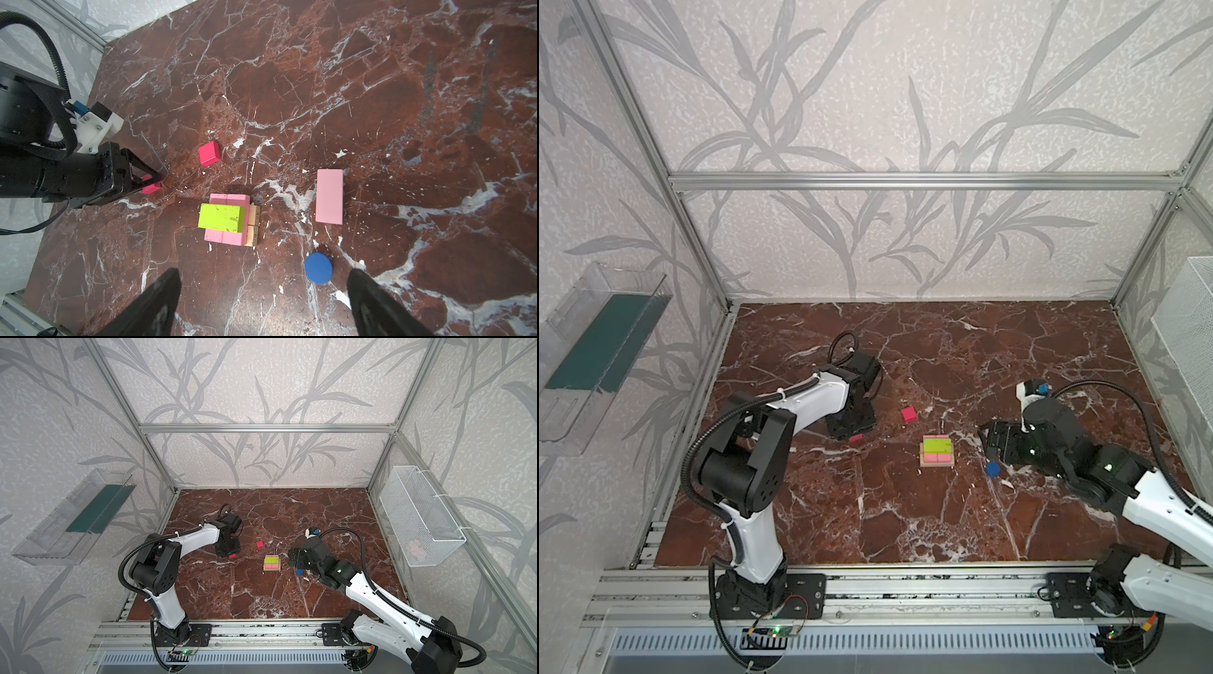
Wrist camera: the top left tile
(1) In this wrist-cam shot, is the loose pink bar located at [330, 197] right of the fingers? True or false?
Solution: true
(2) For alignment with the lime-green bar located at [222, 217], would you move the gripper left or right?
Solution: left
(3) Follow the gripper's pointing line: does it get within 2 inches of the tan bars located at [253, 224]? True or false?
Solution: false
